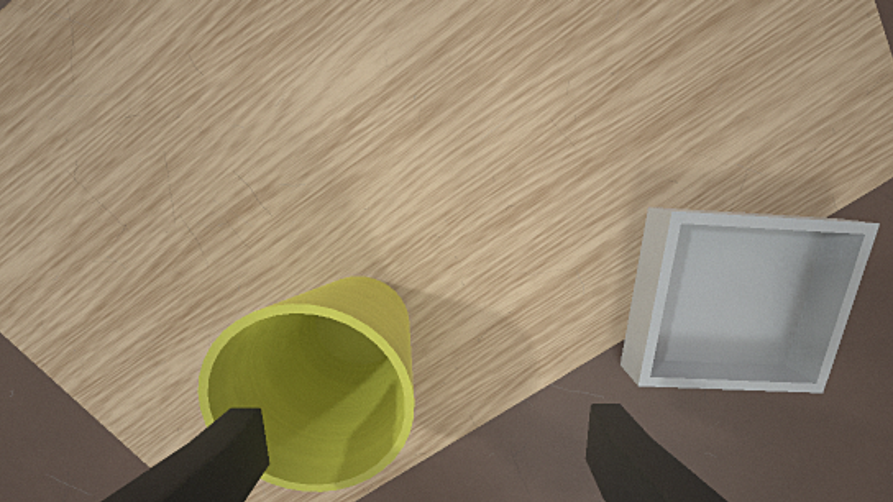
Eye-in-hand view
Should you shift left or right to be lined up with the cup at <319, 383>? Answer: Left
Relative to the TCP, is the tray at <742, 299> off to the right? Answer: Yes
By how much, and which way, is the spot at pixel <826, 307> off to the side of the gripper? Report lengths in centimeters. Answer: Right: 18.5 cm
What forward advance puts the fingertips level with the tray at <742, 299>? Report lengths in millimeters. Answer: Approx. 88 mm
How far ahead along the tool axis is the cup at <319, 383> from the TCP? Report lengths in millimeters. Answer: Approx. 63 mm
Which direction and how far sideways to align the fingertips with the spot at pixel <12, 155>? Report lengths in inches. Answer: Left: 7.3 in
